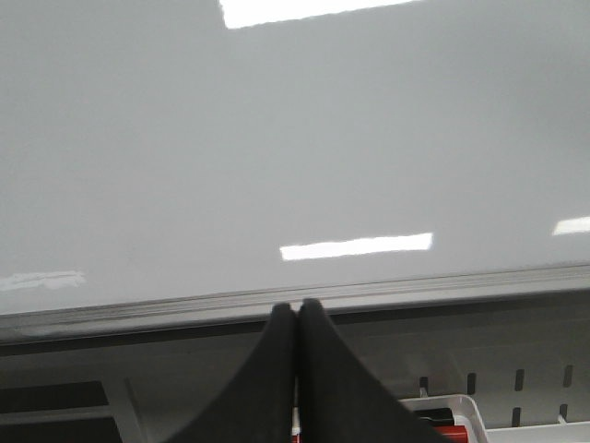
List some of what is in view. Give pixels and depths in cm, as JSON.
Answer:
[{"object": "board", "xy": [276, 138], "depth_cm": 33.2}]

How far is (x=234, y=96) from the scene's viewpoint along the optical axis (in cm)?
33.8

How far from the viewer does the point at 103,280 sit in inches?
12.89

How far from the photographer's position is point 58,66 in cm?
35.3

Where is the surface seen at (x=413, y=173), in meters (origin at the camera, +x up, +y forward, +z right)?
(0.027, 0.321, 0.081)

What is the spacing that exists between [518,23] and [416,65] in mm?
78

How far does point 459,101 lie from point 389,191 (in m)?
0.082

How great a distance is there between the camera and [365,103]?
1.082 feet

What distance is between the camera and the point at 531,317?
32.9 centimetres

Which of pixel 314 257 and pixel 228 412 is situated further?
pixel 314 257

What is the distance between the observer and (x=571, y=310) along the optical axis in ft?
1.044

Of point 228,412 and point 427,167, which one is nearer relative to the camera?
point 228,412

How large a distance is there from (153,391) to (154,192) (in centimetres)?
17.7

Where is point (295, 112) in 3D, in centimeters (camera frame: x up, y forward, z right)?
(7.3, 33.3, -0.2)

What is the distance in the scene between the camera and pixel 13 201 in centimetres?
34.2

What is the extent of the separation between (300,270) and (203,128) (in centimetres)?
12.8

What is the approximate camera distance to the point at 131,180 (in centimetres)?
33.6

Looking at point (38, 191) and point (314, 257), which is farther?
point (38, 191)
